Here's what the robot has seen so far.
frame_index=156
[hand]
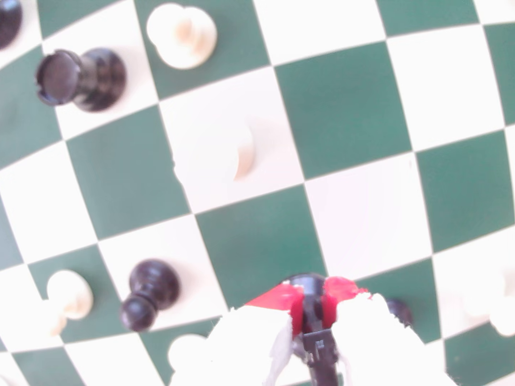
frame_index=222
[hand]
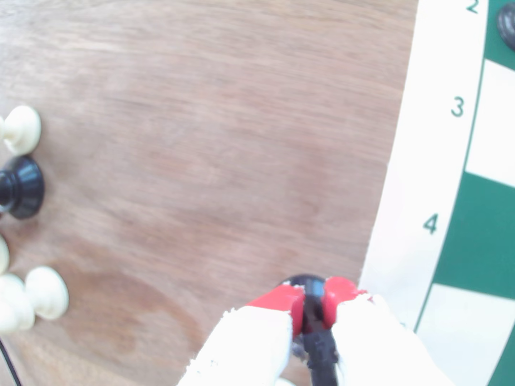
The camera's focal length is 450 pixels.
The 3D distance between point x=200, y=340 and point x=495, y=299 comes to ten centimetres.
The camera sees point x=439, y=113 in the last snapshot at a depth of twelve centimetres.
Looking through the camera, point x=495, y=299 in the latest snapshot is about thirteen centimetres away.
